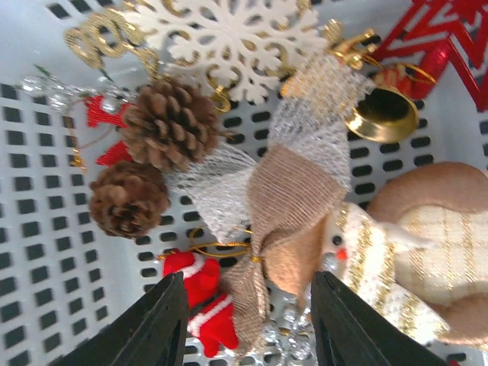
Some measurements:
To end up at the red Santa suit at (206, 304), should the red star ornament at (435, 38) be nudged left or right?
Left.
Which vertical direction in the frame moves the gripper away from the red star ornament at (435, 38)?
Down.
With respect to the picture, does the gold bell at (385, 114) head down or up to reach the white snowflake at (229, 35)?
Up.
